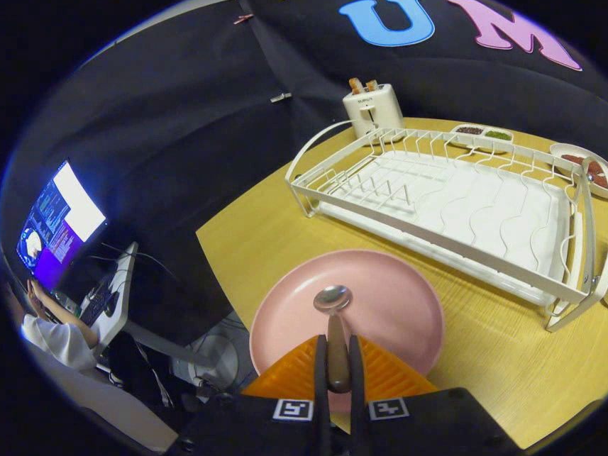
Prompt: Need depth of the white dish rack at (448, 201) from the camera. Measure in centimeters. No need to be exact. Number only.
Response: 28

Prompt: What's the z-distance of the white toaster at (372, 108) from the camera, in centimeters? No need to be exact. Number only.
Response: 45

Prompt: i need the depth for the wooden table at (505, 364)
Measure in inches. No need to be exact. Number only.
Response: 4

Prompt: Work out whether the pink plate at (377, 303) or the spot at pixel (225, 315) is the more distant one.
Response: spot at pixel (225, 315)

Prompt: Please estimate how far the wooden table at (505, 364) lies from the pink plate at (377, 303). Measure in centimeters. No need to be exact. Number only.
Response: 15

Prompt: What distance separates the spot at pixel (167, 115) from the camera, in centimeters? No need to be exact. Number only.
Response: 70

